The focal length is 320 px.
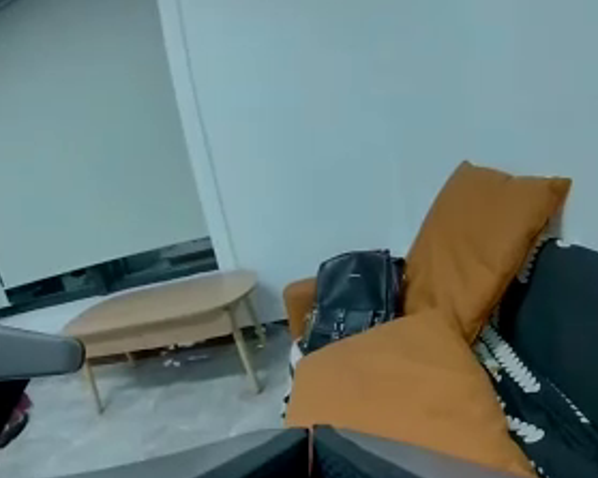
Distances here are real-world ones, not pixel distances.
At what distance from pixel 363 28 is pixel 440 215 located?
3.574ft

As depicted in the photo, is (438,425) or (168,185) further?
(168,185)

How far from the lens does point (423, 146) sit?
1.223 m

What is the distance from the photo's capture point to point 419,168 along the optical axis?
1.308 meters

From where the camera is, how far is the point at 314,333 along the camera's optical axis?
853mm

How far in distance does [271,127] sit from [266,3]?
609mm

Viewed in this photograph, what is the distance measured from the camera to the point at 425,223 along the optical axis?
846mm

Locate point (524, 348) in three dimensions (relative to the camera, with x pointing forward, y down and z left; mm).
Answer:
(603, 235, -501)

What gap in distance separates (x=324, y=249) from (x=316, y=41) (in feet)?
3.296

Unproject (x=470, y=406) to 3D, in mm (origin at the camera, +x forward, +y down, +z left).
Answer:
(415, 250, -260)

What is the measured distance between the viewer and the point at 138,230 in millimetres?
1767

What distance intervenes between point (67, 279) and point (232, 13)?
1862mm

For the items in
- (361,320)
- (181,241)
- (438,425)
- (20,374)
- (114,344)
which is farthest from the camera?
(181,241)

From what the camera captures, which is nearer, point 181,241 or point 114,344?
point 114,344

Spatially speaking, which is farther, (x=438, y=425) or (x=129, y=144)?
(x=129, y=144)

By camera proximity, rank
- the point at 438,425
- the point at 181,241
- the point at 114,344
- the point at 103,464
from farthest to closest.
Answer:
the point at 181,241 > the point at 114,344 > the point at 103,464 > the point at 438,425

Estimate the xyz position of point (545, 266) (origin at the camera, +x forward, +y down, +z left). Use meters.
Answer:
(0.579, 0.050, -0.518)

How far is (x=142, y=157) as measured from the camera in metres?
1.665

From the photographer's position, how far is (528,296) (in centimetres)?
61.1

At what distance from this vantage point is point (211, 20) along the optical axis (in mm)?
1410

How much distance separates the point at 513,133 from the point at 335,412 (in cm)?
75.1

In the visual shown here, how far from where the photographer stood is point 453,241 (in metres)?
0.733

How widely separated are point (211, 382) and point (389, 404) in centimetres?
120.9
